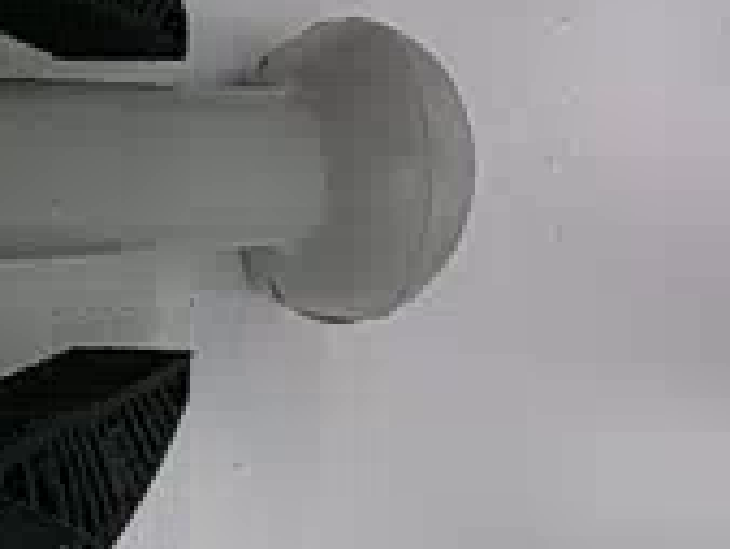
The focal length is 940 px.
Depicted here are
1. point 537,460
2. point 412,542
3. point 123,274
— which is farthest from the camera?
point 537,460

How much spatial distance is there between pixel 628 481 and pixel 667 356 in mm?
67

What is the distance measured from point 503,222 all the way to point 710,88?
22.0 cm

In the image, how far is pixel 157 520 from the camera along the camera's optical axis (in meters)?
0.241

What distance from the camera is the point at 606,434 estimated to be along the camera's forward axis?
0.397 metres

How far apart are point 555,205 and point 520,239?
2.9 cm

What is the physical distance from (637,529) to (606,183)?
155 mm

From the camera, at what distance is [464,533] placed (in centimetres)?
32.2

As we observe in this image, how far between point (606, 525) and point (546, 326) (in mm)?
97

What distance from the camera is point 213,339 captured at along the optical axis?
0.252 m

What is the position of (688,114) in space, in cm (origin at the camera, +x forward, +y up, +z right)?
(46.8, 8.3, 16.9)

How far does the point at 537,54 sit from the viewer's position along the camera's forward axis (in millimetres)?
359

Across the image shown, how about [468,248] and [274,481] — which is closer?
[274,481]

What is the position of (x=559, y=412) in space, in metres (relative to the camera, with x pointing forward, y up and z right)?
(0.369, -0.054, 0.077)

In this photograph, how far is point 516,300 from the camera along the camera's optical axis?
13.65 inches

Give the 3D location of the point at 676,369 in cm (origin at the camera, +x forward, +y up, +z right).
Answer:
(44.8, -4.7, 15.2)

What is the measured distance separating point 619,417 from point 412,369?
0.472 ft

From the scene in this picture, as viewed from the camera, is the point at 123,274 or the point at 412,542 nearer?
the point at 123,274

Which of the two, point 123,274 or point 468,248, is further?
point 468,248

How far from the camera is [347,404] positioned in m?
0.282

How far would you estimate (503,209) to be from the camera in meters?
0.341

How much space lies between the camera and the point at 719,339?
488mm

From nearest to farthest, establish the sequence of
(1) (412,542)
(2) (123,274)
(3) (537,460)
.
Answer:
(2) (123,274)
(1) (412,542)
(3) (537,460)
